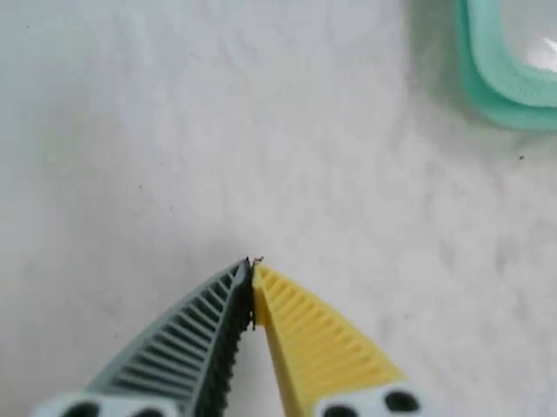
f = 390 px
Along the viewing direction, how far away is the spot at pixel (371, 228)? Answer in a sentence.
From where the picture was taken, the spot at pixel (371, 228) is about 140 mm away.
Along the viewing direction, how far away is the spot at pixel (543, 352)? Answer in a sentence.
From where the picture was taken, the spot at pixel (543, 352) is about 127 mm away.
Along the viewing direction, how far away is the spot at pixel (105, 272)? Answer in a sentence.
From where the picture was taken, the spot at pixel (105, 272) is about 152 mm away.
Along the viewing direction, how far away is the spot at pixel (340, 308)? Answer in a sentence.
From where the picture was taken, the spot at pixel (340, 308) is about 138 mm away.
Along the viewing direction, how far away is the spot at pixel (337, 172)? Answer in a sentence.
From where the picture was taken, the spot at pixel (337, 172) is about 144 mm away.
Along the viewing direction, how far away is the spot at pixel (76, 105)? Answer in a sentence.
From where the picture was taken, the spot at pixel (76, 105) is about 164 mm away.
